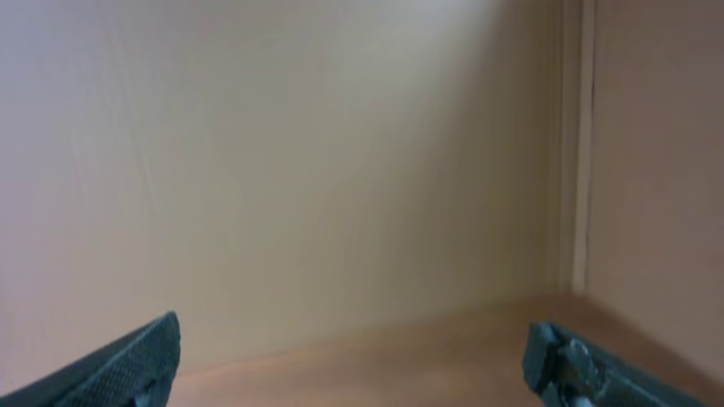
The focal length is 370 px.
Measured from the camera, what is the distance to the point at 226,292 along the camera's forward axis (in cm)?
64.8

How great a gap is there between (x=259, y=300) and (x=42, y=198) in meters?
0.373

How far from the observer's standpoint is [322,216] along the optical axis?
64.3 centimetres

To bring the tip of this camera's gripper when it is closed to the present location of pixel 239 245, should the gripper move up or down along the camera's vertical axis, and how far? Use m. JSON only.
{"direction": "down", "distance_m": 0.039}

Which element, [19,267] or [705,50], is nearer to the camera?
[705,50]

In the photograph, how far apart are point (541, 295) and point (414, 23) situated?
58.5 centimetres

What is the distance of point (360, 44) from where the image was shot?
58.1 centimetres

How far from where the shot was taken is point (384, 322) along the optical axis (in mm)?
716

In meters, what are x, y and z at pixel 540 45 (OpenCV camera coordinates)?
(0.316, -0.273, 0.632)

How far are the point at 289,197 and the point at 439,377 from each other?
1.246ft

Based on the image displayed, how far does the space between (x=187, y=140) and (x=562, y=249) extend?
2.397ft

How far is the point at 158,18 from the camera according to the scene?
52.4 cm

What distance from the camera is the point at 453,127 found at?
64.3cm

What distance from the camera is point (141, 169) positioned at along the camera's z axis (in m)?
0.573

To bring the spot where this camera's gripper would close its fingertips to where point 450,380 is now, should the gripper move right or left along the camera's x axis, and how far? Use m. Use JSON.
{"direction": "right", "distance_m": 0.144}

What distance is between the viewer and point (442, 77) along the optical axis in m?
0.617

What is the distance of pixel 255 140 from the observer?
59.1cm

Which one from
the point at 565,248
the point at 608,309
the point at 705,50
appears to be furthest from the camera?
the point at 565,248

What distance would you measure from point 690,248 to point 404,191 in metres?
0.428

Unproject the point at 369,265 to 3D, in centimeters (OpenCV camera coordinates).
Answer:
(2.1, 11.6, 68.1)

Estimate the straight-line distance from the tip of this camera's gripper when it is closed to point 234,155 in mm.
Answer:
547

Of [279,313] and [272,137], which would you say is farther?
[279,313]

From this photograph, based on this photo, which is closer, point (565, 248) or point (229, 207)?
point (229, 207)

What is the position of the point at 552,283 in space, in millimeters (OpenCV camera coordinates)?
(404, 167, 758)

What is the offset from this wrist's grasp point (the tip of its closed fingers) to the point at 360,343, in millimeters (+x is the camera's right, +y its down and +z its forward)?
(4, 228, 591)

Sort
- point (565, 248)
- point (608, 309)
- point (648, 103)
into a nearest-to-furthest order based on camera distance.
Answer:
point (648, 103)
point (608, 309)
point (565, 248)

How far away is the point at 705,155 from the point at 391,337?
1.811ft
